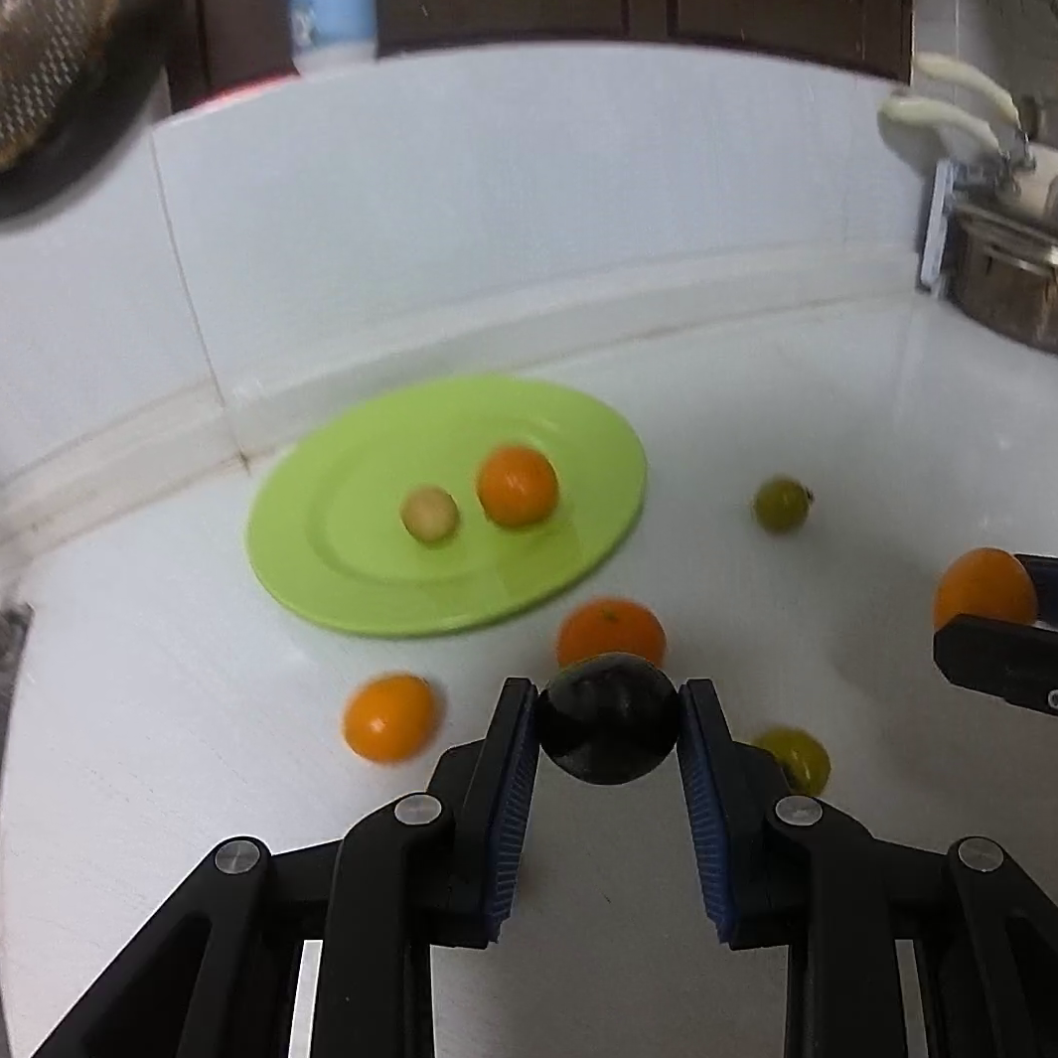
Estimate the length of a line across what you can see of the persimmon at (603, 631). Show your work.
Physical size ≈ 3.9 cm
Edge pixels: (559, 633), (663, 630)
Apparent size = √((663 - 559)² + (633 - 630)²) = 104 px
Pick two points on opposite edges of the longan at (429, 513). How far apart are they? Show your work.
Physical size ≈ 3.1 cm
Edge pixels: (411, 490), (449, 540)
Apparent size = √((449 - 411)² + (540 - 490)²) = 63 px
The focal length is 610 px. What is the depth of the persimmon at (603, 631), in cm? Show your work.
Depth = focal length · physical size / apparent size = 610 · 3.9 / 104 = 22.9 cm
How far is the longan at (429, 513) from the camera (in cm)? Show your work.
Depth = focal length · physical size / apparent size = 610 · 3.1 / 63 = 30.0 cm
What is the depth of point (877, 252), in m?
0.56
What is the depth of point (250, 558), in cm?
26.9
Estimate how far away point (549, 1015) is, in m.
0.14
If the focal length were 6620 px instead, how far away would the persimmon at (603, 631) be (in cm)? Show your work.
Depth = focal length · physical size / apparent size = 6620 · 3.9 / 104 = 248.2 cm
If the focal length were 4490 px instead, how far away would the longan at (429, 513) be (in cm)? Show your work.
Depth = focal length · physical size / apparent size = 4490 · 3.1 / 63 = 220.9 cm
